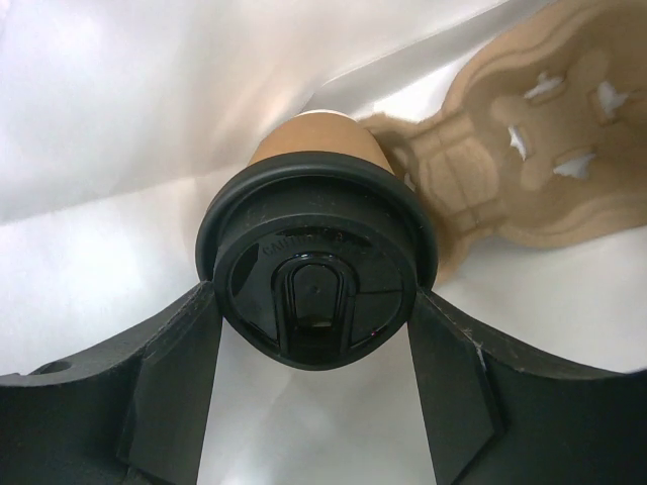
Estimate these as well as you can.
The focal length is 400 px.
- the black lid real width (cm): 8.0
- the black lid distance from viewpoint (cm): 12.9
